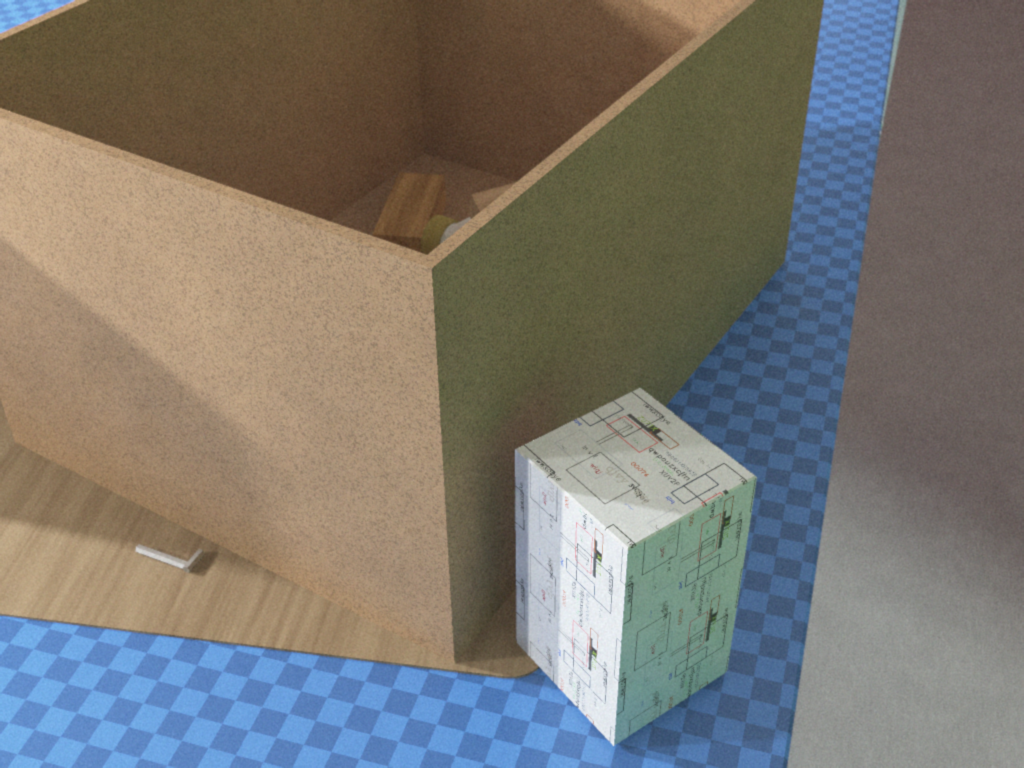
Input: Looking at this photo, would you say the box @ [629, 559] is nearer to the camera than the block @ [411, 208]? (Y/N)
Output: Y
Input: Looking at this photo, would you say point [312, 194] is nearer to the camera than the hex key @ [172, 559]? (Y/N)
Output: N
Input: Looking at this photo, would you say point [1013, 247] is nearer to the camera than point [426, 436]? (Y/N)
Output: N
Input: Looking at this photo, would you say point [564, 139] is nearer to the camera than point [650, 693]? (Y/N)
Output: N
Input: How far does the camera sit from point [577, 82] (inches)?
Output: approximately 34 inches
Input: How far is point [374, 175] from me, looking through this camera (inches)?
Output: approximately 36 inches
